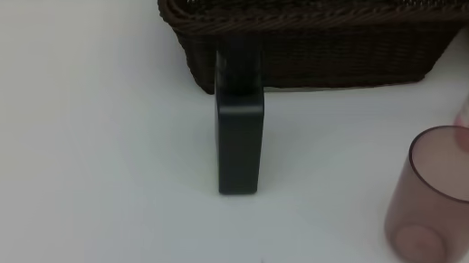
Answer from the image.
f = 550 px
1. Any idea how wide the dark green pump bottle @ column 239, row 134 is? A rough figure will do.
3cm
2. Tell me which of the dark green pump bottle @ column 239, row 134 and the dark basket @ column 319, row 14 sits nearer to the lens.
the dark green pump bottle
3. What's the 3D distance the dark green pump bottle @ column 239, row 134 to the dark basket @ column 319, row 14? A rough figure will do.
14cm
